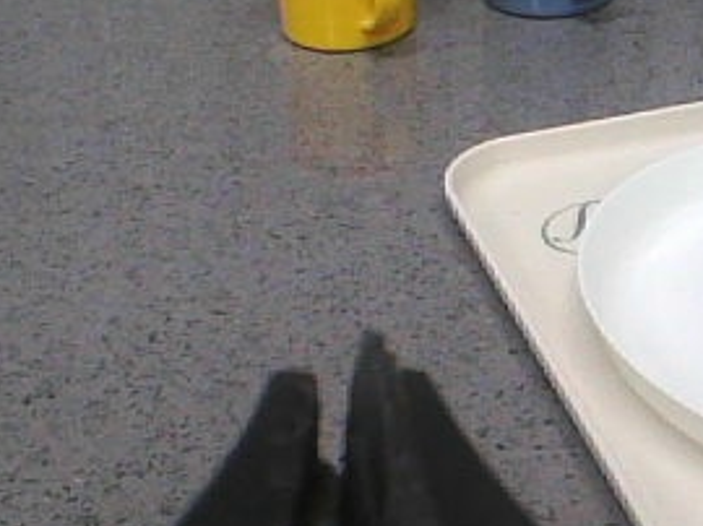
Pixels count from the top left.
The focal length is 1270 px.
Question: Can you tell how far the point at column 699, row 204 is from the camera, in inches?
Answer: 17.5 in

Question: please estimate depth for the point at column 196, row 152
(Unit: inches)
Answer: 20.8 in

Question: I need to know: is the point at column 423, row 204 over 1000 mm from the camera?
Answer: nope

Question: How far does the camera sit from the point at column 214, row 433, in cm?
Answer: 37.6 cm

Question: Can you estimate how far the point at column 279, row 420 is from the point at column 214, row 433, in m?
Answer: 0.272 m

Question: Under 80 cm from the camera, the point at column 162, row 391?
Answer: yep

